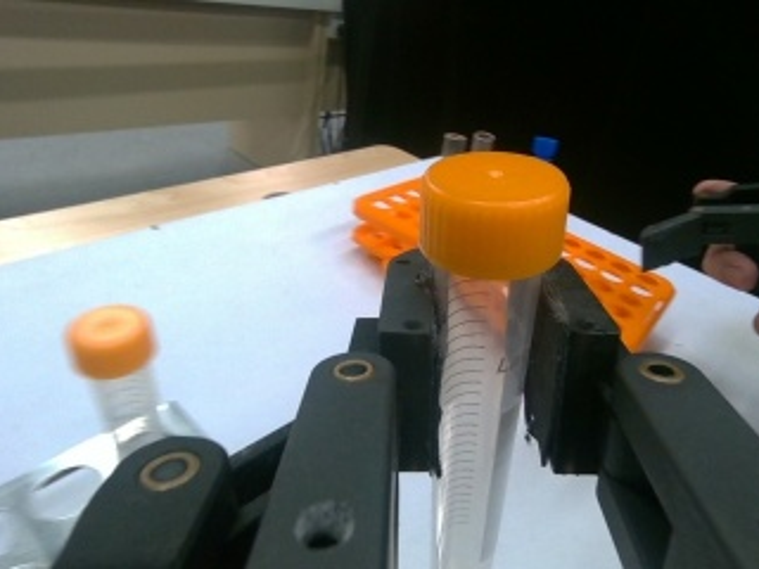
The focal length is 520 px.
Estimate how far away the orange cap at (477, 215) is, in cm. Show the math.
Physical size ≈ 2.1 cm
Edges: (421, 215), (565, 215)
Apparent size = 565 − 421 = 144 px
Depth = focal length × physical size ÷ apparent size = 520 × 2.1 ÷ 144 = 7.6 cm
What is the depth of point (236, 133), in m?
2.183
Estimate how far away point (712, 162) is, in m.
1.016
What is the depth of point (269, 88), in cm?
173.6
